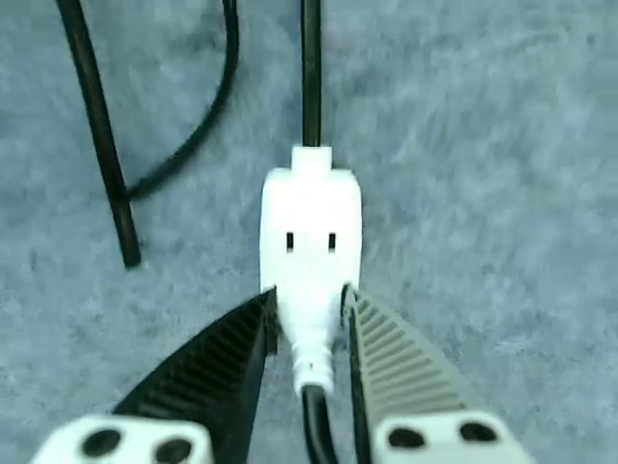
How much distance separates the camera from the spot at (x=222, y=239)? Reply in plain English. 138 mm or so.
is the camera less than 200 mm away from the spot at (x=5, y=111) yes
How far is the spot at (x=222, y=239) to the white plug at (x=311, y=233)? Reply in plain English. It's about 31 mm.
What's the distance to the spot at (x=51, y=280) from the camera position? Reply in plain English. About 145 mm.
Checking: how far is the white plug at (x=311, y=233) from my camera right now? Reply in plain English. About 125 mm from the camera.
Along the viewing direction, how far away is the spot at (x=345, y=102)? Reply in plain English. Estimated at 122 mm.
Checking: how far is the spot at (x=592, y=44) from my camera right now? Reply in plain English. About 116 mm from the camera.
